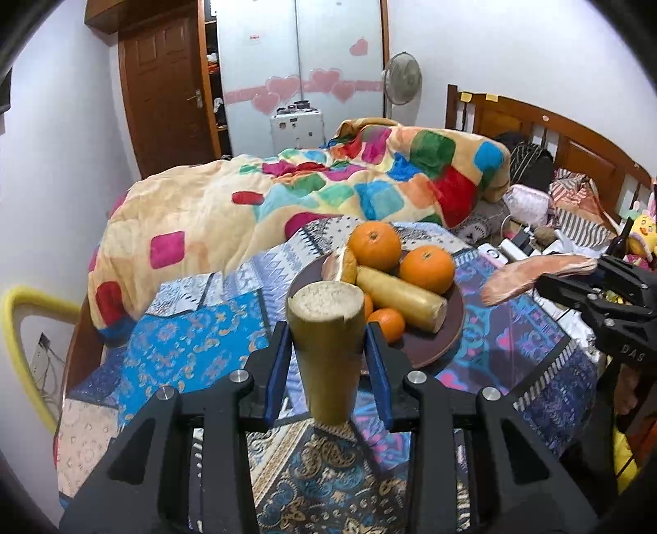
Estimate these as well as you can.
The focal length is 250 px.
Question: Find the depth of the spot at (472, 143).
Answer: 55.8 centimetres

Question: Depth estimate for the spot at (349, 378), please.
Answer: 11.7 centimetres

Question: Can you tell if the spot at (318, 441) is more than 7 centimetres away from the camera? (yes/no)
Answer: yes

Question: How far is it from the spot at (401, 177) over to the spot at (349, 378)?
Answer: 65.8 centimetres

